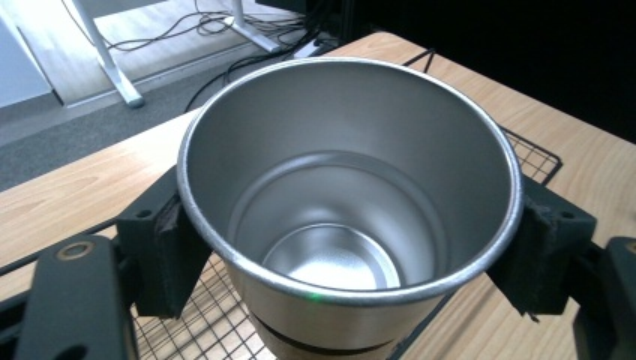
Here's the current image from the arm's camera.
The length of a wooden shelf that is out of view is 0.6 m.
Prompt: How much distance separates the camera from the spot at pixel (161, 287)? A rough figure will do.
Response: 7 cm

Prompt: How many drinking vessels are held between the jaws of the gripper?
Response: There is one vessel held between the jaws.

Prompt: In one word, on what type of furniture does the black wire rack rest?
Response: Table

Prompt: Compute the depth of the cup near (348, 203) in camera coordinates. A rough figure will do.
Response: 13 cm

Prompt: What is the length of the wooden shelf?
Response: The length of the wooden shelf is 0.6 m.

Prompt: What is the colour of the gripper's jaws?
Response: Black or dark grey

